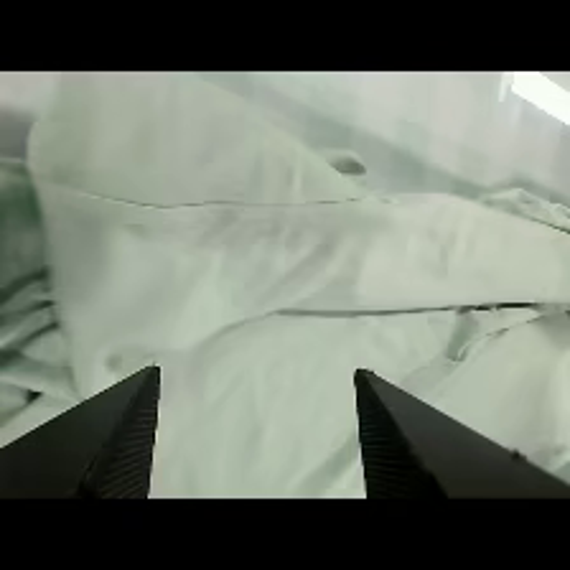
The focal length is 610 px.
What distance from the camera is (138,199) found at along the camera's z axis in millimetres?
267

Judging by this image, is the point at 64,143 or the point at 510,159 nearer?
the point at 64,143

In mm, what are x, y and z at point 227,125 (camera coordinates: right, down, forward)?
(-18, -81, 292)

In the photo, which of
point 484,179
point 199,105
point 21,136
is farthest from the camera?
point 484,179

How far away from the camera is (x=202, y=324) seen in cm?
29.4

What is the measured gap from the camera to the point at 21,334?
0.24 metres

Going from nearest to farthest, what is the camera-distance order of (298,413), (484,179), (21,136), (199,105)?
(21,136) → (199,105) → (298,413) → (484,179)

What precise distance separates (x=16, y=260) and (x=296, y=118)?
0.534 feet

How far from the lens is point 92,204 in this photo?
250mm

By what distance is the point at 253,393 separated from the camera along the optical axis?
12.84 inches

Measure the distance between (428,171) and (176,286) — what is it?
21.0 cm

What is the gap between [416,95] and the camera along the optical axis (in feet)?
1.27

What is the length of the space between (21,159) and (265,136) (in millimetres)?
124

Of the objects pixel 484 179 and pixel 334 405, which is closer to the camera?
pixel 334 405

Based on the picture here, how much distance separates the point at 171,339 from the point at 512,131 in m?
0.34

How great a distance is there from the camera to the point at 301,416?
0.35 metres

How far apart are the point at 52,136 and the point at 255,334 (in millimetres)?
143

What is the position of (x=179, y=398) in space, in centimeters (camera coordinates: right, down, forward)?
(-4.1, 5.0, 29.4)

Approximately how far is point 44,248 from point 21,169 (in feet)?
0.10

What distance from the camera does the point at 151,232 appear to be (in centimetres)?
27.0

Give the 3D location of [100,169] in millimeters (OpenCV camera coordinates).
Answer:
(-68, -52, 252)

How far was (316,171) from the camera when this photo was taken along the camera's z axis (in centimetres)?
33.4

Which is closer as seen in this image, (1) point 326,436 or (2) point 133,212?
(2) point 133,212
